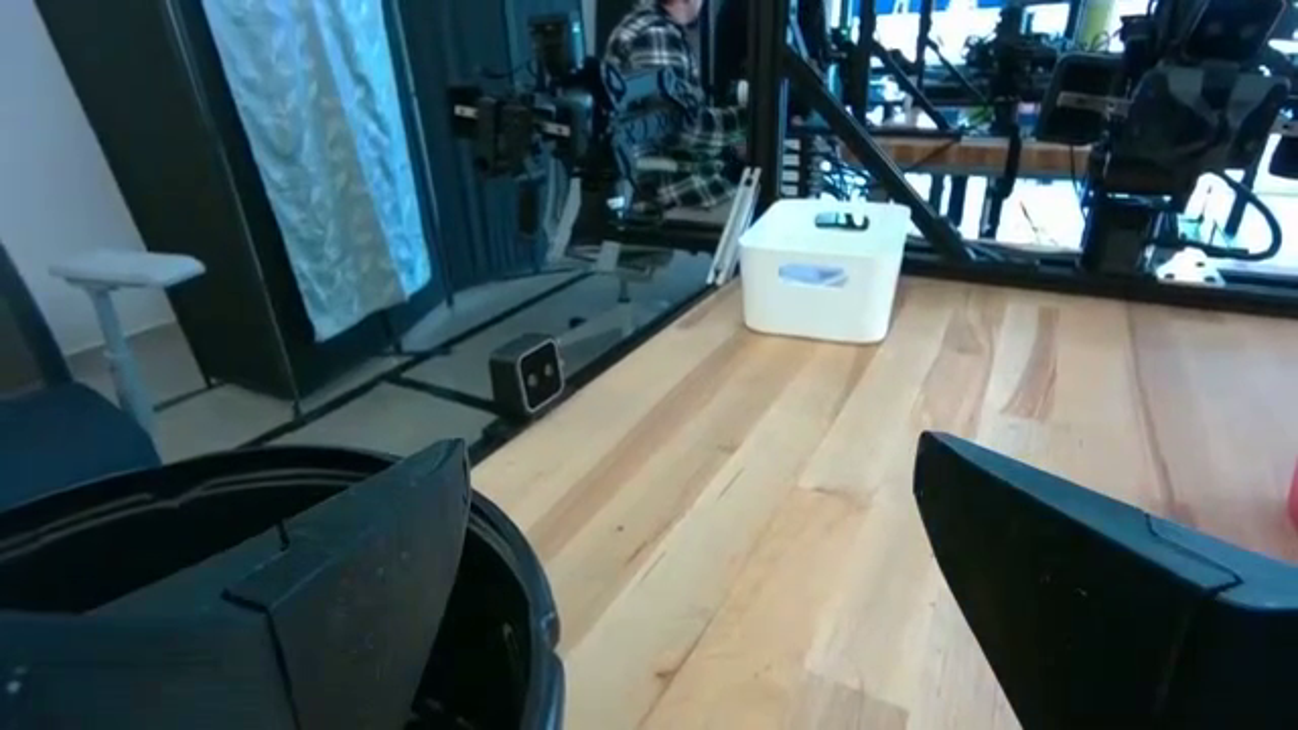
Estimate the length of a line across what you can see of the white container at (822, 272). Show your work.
Physical span ~ 12.7 cm
Opposite edges: (742, 267), (898, 274)
Span in the image = sqrt((898 - 742)**2 + (274 - 267)**2) = 156 px
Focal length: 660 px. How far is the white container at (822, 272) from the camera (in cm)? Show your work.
Depth = focal length * physical span / span in the image = 660 * 12.7 / 156 = 53.7 cm
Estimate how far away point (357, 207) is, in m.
2.260
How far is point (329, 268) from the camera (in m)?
2.196
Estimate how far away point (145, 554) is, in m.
0.183
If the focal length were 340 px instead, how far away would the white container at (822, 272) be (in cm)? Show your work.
Depth = focal length * physical span / span in the image = 340 * 12.7 / 156 = 27.7 cm
